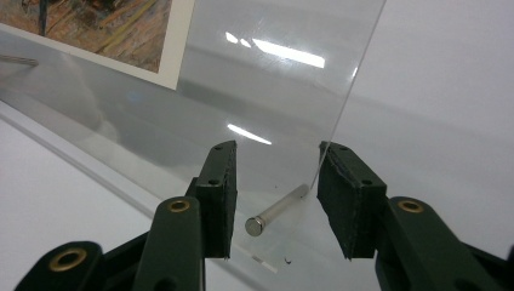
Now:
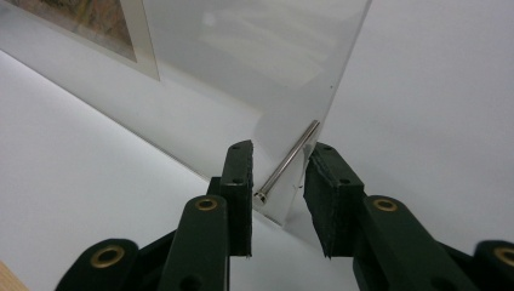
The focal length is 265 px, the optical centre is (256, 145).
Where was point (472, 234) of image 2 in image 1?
out of view
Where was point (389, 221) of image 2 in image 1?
on the gripper
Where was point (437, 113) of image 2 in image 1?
[427, 174]
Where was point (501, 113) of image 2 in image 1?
[494, 172]
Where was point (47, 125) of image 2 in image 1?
[39, 203]
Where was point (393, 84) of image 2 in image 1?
[381, 143]
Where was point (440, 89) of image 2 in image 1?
[430, 147]
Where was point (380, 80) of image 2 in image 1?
[367, 140]
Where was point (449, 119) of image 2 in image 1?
[440, 181]
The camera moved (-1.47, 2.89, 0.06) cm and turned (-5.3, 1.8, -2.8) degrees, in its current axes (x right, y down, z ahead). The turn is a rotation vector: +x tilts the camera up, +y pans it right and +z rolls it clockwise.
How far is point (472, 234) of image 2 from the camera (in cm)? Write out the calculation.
Match in image 1: out of view, so can't triangulate
Depth by eye ≈ 13.0 cm
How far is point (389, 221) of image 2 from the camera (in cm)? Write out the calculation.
Match in image 1: it moves with the camera, so can't triangulate
Depth by eye ≈ 6.4 cm
